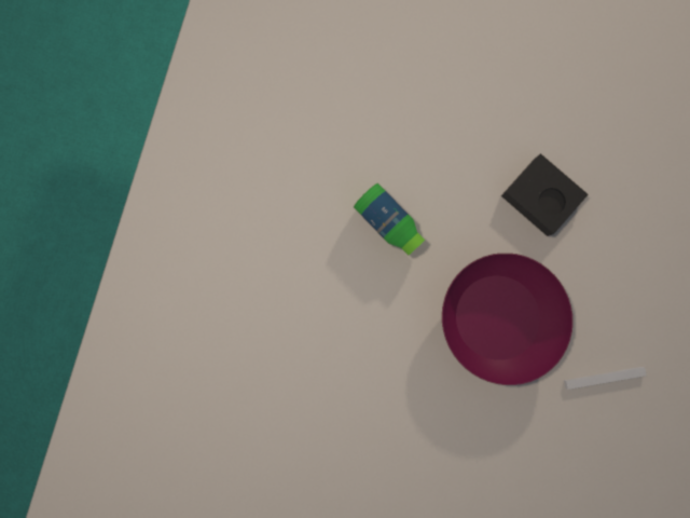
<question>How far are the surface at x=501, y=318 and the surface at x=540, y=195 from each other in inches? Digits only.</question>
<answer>6.7</answer>
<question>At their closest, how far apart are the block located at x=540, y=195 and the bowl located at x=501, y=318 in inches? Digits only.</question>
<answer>2.1</answer>
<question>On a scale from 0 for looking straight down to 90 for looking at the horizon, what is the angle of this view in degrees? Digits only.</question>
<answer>6</answer>
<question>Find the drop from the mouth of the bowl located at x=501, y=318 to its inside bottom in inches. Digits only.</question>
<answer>1.4</answer>
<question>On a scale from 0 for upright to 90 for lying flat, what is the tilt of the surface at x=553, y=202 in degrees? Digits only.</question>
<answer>90</answer>
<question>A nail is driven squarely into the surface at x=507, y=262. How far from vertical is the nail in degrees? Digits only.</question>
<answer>56</answer>
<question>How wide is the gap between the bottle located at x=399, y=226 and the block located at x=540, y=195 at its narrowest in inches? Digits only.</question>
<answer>4.9</answer>
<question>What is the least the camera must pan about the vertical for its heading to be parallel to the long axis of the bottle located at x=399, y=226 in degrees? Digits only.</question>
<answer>44</answer>
